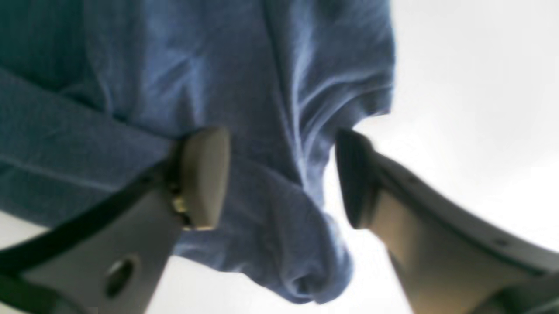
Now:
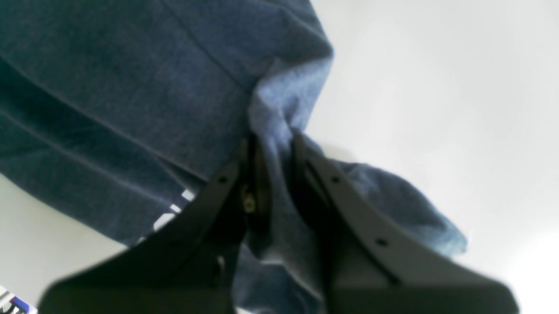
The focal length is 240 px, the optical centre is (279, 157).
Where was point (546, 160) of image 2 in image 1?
[495, 84]
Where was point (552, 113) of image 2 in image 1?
[495, 38]
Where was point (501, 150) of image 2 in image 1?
[451, 79]
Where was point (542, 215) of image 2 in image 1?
[497, 136]
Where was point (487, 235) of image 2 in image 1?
[448, 161]
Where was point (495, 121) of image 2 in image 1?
[442, 51]
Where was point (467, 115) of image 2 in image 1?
[415, 49]
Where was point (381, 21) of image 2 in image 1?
out of view
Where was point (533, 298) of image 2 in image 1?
[499, 214]
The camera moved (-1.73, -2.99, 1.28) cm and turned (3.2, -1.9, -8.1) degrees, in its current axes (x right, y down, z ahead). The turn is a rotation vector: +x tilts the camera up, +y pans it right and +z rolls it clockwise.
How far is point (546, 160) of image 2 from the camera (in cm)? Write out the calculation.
Match in image 1: (495, 84)
Lens distortion: too large to triangulate
Depth: about 20.7 cm
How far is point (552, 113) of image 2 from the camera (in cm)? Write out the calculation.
Match in image 1: (495, 38)
Lens distortion: too large to triangulate
Depth: about 20.2 cm
